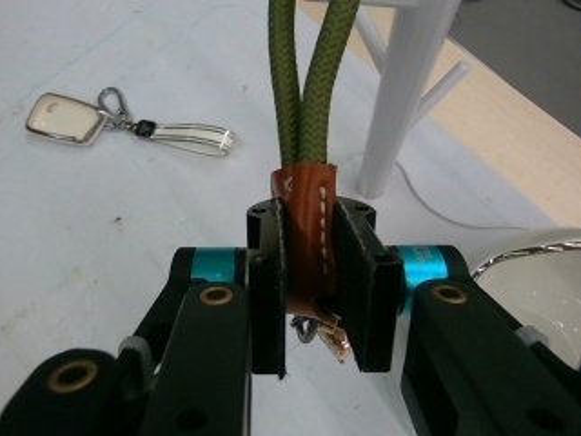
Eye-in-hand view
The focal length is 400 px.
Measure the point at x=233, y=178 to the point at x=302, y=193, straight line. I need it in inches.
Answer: About 9.1in apart.
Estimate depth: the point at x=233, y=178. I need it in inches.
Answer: I'd estimate 12.5in.
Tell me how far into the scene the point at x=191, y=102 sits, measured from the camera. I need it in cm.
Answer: About 34.3cm.
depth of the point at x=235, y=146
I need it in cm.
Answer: Somewhere near 32.7cm.
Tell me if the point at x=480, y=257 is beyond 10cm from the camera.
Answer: yep
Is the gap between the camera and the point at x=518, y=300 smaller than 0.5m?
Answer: yep
